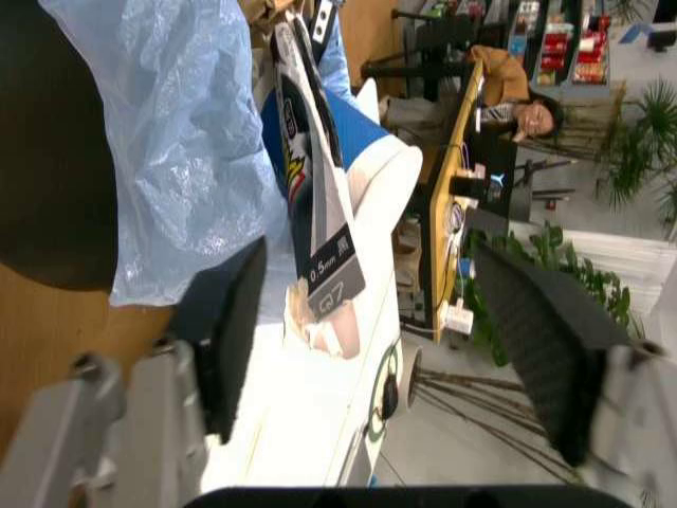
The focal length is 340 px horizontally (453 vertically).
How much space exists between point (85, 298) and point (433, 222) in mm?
1218

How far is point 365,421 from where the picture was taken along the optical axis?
2.907 ft

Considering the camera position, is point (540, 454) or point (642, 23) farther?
point (642, 23)

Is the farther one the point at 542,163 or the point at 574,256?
the point at 542,163

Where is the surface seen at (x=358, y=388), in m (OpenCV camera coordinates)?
(0.054, 0.235, 0.809)

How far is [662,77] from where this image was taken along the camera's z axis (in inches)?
125.71

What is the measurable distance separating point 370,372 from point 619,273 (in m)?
2.67

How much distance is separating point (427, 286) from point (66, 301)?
139.8 centimetres

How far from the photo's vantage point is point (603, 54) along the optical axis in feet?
7.66

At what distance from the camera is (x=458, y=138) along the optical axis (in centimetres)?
157.2

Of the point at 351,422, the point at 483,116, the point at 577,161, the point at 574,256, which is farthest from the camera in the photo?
the point at 577,161

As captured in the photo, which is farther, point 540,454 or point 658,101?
point 658,101

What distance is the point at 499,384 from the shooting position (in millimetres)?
2372

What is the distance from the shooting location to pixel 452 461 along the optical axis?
8.196 feet

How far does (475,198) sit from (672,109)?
2.85 meters

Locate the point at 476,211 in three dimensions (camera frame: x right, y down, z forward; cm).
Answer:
(77.7, -18.6, 187.4)

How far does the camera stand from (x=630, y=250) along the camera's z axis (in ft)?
8.19

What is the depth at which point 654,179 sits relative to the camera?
3.00 meters

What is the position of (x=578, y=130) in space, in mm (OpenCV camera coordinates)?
(2376, -920, 3306)

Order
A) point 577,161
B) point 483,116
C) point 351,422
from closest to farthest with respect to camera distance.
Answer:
point 351,422
point 483,116
point 577,161

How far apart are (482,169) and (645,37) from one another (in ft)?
11.13

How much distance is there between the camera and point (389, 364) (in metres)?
1.00

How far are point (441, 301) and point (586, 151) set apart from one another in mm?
2570
